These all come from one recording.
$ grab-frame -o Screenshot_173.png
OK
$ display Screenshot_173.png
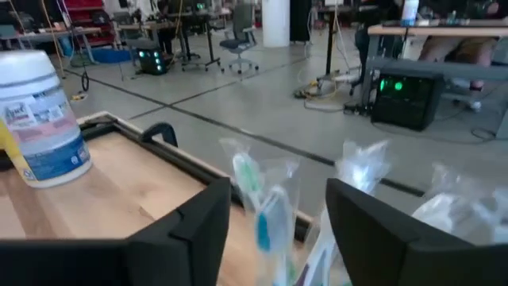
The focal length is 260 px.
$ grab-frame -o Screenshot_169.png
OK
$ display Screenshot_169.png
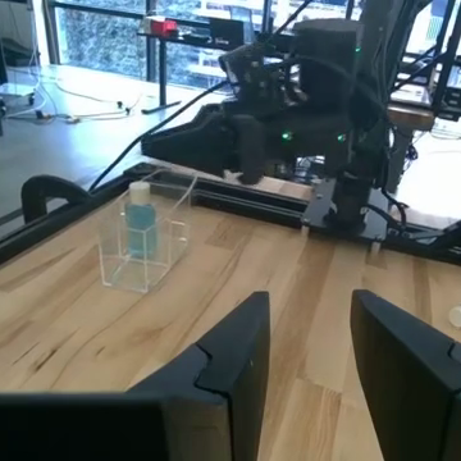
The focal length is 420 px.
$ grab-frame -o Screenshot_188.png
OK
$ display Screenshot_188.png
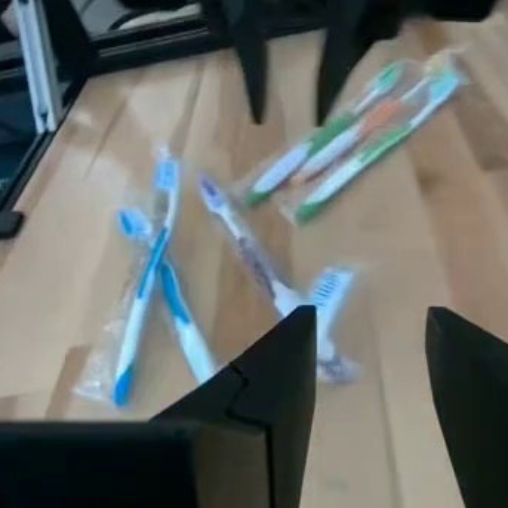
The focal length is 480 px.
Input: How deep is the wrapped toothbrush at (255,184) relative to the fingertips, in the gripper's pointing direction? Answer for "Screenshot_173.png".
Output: 6.7 cm
